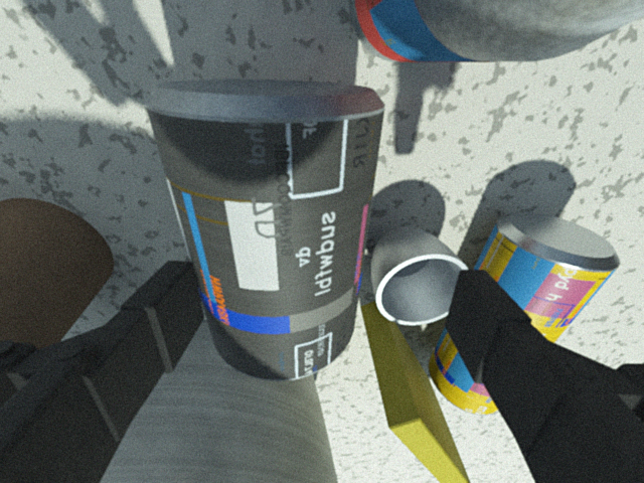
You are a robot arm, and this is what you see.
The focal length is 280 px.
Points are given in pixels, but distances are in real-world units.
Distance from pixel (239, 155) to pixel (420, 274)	14 cm
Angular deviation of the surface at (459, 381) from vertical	38 degrees
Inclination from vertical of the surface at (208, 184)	65 degrees
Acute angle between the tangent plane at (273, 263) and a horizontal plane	4 degrees
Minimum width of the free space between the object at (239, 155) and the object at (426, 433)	3 cm
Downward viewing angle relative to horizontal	57 degrees
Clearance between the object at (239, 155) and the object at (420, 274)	1 cm
